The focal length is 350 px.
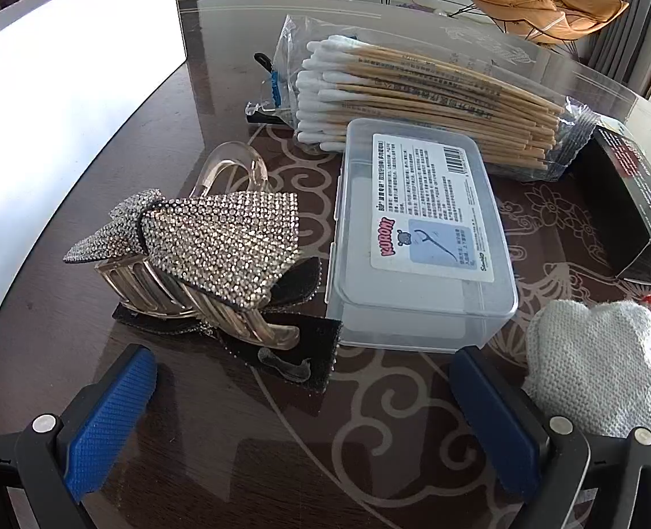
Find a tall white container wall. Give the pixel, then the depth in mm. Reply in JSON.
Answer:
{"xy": [12, 173], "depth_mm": 109}

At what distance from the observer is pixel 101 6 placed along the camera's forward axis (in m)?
0.13

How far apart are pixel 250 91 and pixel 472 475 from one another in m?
0.24

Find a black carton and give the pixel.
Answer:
(635, 196)

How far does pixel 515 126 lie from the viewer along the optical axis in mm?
142

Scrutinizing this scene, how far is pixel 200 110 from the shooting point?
0.652ft

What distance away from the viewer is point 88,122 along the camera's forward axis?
0.512ft

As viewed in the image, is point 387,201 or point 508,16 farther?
point 508,16

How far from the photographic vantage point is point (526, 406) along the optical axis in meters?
0.07

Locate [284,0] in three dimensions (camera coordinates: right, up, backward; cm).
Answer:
(-4.6, 34.3, -36.3)

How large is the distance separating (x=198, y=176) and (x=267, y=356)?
10.5cm

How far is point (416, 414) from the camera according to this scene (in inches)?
4.22

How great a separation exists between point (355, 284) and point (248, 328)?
0.03 m

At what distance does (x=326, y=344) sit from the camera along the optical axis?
9.5cm

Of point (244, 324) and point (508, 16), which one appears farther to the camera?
point (508, 16)

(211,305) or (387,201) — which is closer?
(211,305)

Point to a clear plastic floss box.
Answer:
[418,230]

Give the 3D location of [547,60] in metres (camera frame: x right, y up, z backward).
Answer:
(0.280, 0.244, -0.316)

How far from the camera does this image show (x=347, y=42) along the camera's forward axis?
0.13 metres
